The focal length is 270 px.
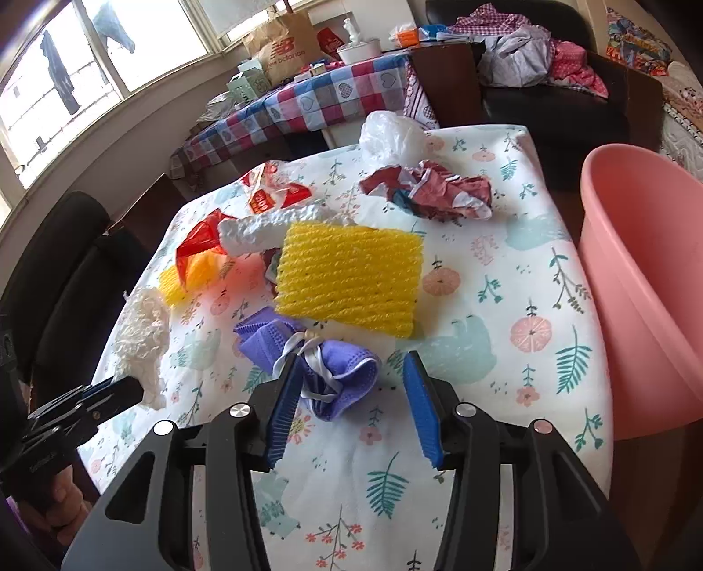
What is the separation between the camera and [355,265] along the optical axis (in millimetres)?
144

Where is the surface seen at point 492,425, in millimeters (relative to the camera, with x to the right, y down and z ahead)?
(43, 42, 67)

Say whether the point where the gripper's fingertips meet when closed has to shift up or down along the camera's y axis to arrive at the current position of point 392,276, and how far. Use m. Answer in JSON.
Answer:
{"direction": "up", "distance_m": 0.044}

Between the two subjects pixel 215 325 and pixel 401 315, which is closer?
pixel 401 315

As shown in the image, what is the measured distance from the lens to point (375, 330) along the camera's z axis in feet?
0.459

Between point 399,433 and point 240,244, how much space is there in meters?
0.152

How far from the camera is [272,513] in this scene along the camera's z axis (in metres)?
0.102

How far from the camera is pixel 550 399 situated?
0.092 metres

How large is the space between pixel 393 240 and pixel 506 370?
0.296ft

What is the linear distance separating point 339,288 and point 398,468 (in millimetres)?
96

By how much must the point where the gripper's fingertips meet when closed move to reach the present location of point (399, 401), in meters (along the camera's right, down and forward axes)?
(0.021, 0.018, -0.006)

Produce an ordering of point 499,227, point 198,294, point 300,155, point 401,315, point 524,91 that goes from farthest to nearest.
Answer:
point 300,155, point 524,91, point 198,294, point 499,227, point 401,315

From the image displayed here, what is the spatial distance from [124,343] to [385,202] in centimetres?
22.6

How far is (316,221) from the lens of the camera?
15.8cm

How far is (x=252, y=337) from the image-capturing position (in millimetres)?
145

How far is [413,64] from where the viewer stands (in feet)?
1.893

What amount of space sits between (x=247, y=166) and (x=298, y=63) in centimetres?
59.2

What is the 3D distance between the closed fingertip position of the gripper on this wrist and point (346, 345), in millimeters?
11

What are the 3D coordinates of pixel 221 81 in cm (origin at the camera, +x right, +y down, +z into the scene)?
(-89.0, -140.6, 125.5)

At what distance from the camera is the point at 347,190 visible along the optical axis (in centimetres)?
24.8

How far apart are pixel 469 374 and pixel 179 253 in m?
0.196

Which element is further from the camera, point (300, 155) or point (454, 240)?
point (300, 155)

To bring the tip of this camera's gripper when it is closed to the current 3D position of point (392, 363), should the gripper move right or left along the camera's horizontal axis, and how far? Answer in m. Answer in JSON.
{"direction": "right", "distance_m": 0.019}

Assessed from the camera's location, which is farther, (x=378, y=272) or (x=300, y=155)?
(x=300, y=155)

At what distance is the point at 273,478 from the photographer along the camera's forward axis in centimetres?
11.6

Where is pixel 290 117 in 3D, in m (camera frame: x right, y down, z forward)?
(-0.237, -0.649, 0.852)

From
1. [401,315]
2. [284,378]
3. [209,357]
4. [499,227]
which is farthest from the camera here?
[209,357]
